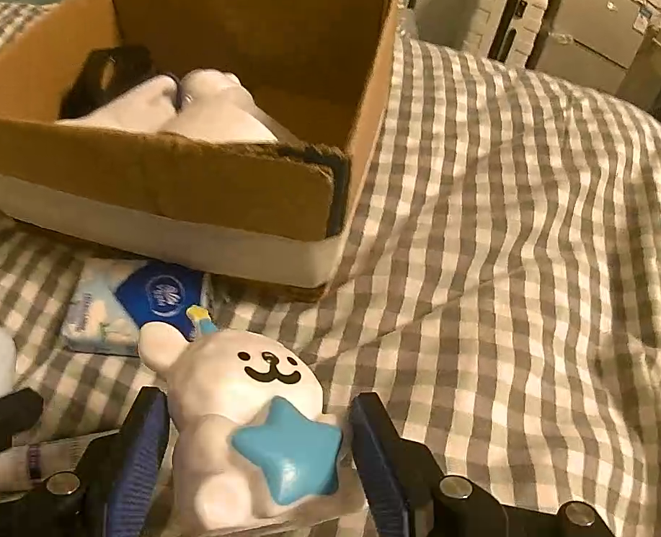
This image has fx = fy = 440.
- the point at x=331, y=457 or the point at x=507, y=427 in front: the point at x=331, y=457
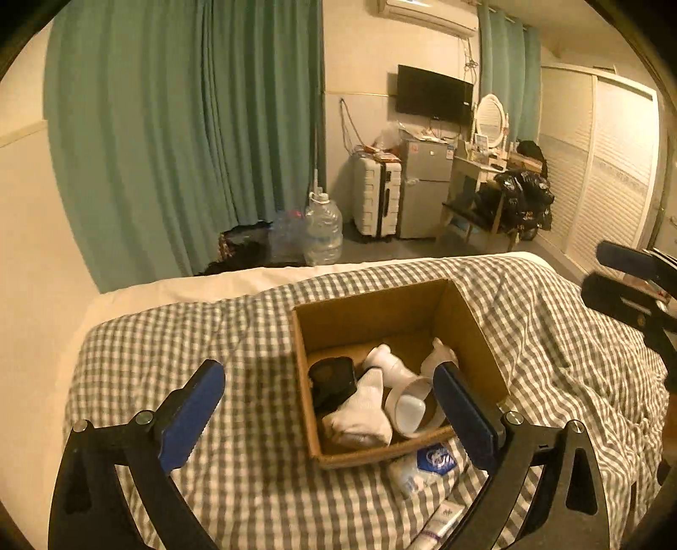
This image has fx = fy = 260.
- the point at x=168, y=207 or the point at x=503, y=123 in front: the point at x=168, y=207
